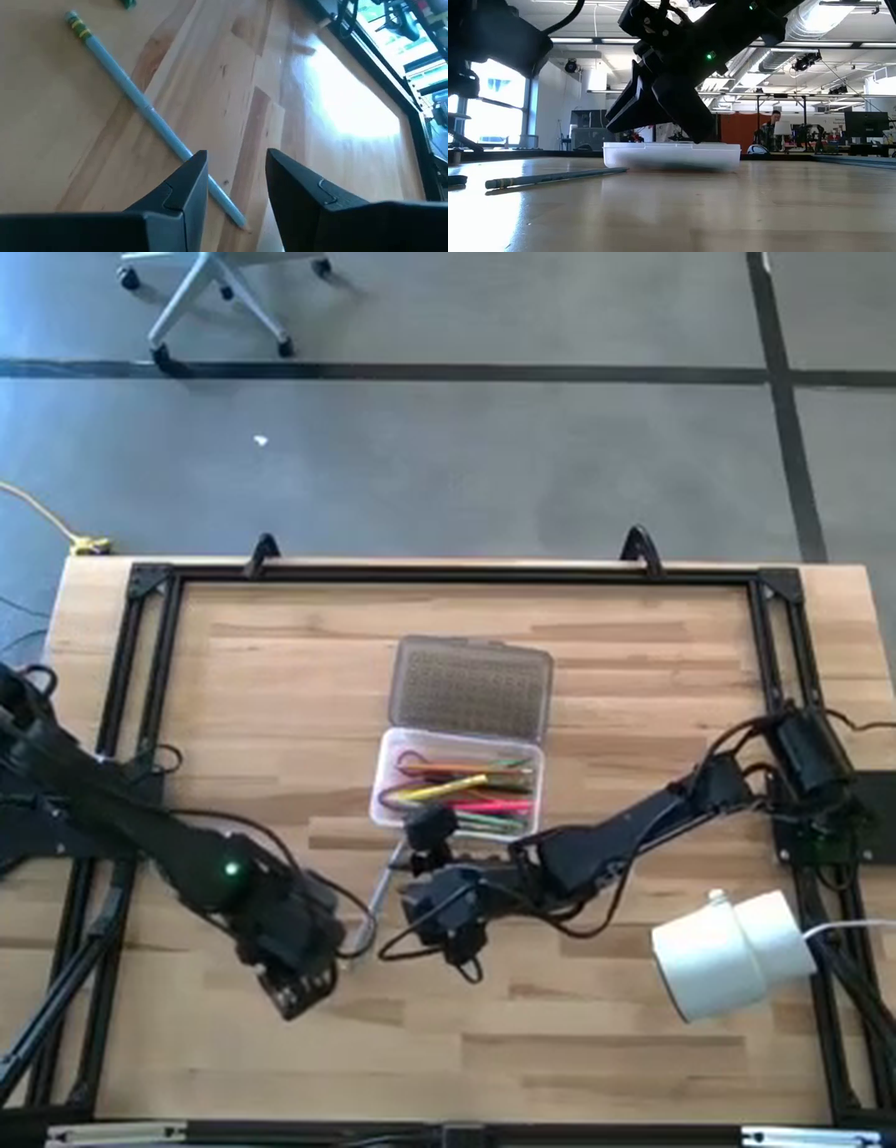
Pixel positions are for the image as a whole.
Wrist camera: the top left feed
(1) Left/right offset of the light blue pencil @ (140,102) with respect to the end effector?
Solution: 55 mm left
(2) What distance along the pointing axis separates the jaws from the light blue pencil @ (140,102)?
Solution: 52 mm
